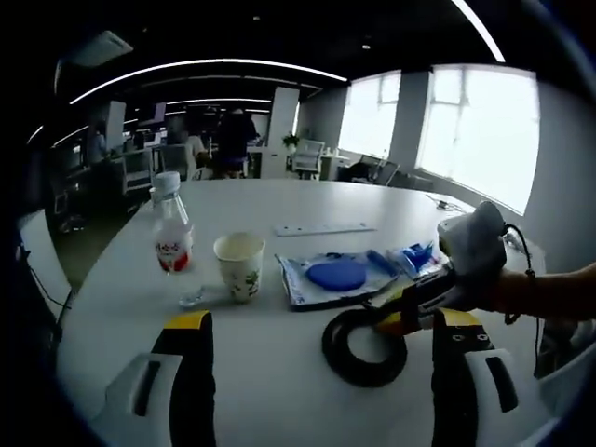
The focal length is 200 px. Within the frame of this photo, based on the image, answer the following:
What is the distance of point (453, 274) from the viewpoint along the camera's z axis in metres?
0.200

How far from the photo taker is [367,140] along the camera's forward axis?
11.442 ft

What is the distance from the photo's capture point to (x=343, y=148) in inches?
164.29

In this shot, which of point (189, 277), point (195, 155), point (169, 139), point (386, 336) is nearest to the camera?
point (189, 277)

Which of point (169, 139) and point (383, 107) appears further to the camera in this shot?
point (383, 107)

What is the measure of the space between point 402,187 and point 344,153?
2.062 m

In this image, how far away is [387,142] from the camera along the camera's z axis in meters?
3.018

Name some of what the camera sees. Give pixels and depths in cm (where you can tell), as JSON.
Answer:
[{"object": "water bottle", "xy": [172, 233]}, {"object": "paper cup", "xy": [239, 267], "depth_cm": 22.0}, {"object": "black ring", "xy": [363, 347]}, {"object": "white worktop", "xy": [279, 372], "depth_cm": 16.8}]

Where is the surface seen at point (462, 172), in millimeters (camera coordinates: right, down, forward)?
(1796, -705, 1866)

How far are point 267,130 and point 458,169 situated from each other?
487.3cm

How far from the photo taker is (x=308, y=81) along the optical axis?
14.042 feet

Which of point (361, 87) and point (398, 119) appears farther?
point (361, 87)

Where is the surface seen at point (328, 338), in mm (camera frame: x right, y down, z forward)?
(14, 129, 209)

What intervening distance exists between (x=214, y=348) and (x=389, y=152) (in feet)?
11.257

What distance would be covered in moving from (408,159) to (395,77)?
1691mm

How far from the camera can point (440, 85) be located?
1835mm

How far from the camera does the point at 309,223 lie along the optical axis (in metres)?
0.536

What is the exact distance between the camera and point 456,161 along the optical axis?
1920 millimetres
